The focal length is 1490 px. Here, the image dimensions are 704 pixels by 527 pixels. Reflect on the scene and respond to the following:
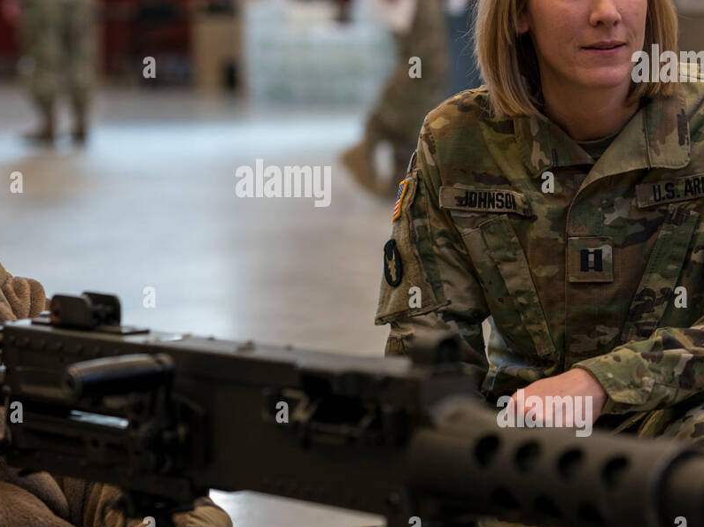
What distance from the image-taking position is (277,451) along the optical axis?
1.33 m

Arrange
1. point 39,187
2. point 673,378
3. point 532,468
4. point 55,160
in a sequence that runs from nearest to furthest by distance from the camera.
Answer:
point 532,468 → point 673,378 → point 39,187 → point 55,160

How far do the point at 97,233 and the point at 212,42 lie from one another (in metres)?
12.3

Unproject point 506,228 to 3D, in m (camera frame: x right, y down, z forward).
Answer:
(0.24, -0.05, 2.27)

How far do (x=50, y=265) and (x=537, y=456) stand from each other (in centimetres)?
487

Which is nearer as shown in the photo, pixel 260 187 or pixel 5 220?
pixel 5 220

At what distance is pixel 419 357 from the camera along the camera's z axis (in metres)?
1.21

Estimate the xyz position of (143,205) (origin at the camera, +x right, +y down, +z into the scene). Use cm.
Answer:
(-111, -31, 782)

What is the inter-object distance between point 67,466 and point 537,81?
3.67ft

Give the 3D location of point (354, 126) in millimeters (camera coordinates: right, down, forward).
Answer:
(23, -1194, 12965)

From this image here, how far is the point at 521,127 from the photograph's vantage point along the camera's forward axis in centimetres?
228

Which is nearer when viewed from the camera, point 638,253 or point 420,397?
point 420,397

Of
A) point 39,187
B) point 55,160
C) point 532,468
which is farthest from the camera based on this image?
point 55,160

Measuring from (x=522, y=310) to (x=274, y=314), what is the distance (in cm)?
285

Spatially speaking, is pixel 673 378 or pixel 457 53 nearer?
pixel 673 378

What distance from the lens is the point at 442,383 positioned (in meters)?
1.21

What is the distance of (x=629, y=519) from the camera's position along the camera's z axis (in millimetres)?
1108

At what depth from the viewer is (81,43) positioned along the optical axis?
10.7 meters

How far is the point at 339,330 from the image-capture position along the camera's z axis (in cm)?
485

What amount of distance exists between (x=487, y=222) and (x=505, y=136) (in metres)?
0.14

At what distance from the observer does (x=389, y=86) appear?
7476 mm

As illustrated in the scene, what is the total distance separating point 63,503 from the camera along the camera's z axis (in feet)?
6.10

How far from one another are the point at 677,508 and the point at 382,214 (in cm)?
652
